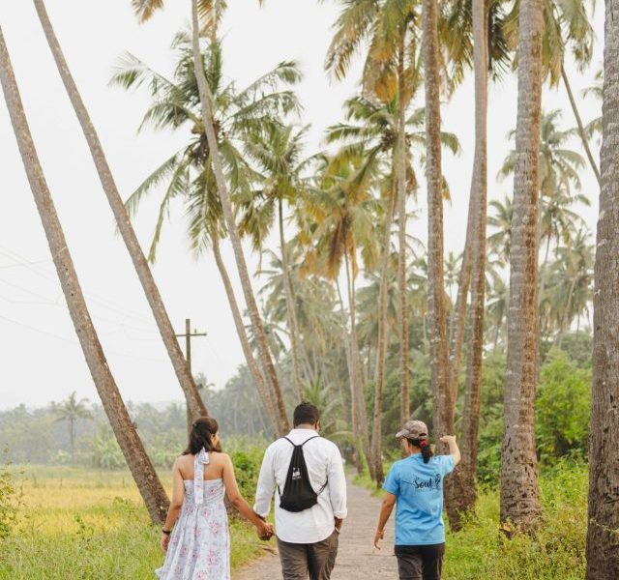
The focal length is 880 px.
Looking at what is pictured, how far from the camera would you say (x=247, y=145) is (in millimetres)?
24922

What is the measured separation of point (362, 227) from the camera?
1245 inches

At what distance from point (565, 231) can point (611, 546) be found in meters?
37.2

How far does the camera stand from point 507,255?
49.3m

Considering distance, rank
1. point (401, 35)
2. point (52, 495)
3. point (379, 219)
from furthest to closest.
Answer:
point (379, 219) > point (52, 495) > point (401, 35)

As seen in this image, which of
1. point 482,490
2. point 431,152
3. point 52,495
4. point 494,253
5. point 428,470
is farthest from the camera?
point 494,253

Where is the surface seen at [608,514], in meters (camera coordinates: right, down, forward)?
(2.20, 1.65, 6.46)

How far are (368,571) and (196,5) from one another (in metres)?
14.2

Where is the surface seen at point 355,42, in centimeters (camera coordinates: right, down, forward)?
(113, -612, 2170)

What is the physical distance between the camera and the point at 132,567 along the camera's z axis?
885 cm

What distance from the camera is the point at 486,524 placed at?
11188mm

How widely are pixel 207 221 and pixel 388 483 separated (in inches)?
675

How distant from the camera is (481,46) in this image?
15.8 meters

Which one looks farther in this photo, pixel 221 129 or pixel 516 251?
pixel 221 129

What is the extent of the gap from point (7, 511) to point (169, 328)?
3998 mm

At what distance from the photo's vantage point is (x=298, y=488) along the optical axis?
5914 mm

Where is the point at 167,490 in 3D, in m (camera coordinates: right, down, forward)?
(-4.84, 6.86, 30.06)

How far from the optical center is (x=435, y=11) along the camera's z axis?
14.9 meters

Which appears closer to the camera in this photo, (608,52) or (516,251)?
(608,52)

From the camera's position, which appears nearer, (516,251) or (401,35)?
(516,251)

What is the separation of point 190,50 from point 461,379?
2029 centimetres

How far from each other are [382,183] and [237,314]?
1334 centimetres

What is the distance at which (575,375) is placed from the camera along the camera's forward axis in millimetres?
20641
